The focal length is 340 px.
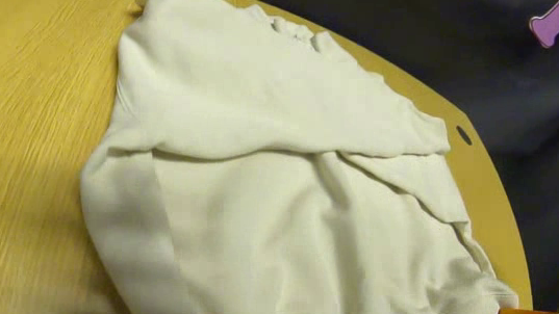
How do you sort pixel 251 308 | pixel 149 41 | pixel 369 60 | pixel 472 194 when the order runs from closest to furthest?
pixel 251 308 < pixel 149 41 < pixel 472 194 < pixel 369 60

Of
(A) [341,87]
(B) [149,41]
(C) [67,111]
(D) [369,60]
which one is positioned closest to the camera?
(C) [67,111]

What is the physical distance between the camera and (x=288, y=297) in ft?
0.63

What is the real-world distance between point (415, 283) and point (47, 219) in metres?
0.29

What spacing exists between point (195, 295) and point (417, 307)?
196 mm

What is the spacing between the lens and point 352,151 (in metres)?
0.32

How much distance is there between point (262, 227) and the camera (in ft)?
0.70

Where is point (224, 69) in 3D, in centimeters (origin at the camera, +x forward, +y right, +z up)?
(29.1, -4.5, 9.1)

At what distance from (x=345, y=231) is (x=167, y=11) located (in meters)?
0.27

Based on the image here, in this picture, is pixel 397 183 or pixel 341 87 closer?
pixel 397 183

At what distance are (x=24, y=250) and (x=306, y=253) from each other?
0.18 m

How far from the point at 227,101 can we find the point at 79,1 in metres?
0.26

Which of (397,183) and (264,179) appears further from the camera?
(397,183)

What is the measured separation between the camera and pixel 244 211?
215mm

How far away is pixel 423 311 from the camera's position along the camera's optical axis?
245 mm

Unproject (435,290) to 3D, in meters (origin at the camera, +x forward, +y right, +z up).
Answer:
(0.268, 0.156, -0.129)

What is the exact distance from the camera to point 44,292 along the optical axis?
127 mm

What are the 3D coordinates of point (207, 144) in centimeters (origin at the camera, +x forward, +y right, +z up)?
(23.2, -5.0, 1.1)

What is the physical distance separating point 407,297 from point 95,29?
41.0cm

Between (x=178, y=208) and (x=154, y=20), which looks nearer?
(x=178, y=208)

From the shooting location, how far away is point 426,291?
0.26 meters

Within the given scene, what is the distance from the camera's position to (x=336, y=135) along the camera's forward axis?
1.040ft

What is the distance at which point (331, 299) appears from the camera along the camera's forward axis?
0.672ft
